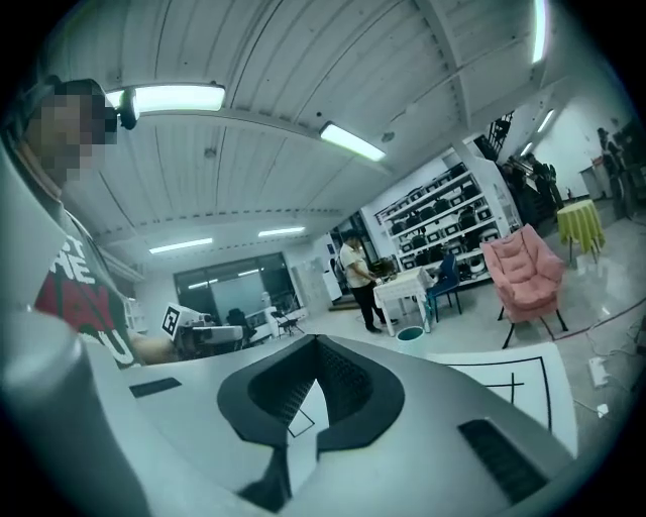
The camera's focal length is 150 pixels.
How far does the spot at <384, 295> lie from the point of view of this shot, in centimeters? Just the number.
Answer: 195
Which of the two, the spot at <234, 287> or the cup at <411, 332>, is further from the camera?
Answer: spot at <234, 287>
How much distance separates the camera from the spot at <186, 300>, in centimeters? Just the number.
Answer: 333
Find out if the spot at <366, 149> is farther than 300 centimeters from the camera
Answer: Nope.
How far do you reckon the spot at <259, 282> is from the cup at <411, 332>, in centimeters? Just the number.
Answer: 493
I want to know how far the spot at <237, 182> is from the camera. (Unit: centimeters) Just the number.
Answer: 201
